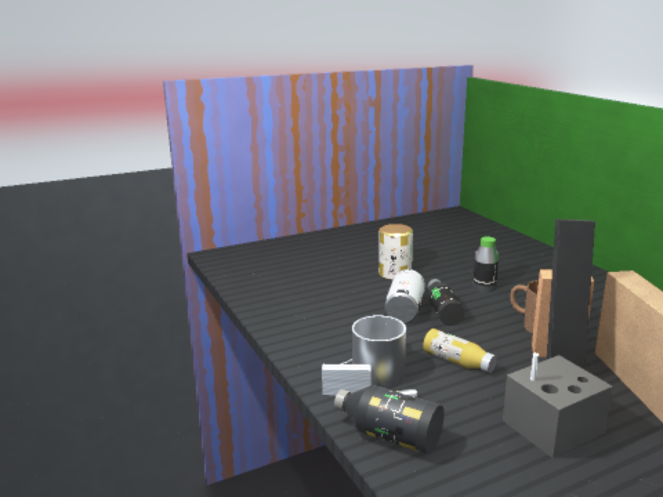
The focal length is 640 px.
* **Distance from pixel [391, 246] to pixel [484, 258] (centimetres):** 20.0 cm
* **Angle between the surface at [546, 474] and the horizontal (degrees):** 0 deg
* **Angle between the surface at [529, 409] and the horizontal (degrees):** 90 deg
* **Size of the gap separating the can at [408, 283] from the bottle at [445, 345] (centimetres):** 8.3 cm
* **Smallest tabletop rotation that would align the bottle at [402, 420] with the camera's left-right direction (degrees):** 31 deg
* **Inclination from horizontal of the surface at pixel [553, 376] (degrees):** 0 deg
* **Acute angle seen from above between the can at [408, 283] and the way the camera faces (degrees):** 14 deg
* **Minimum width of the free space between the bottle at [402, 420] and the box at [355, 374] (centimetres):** 4.7 cm
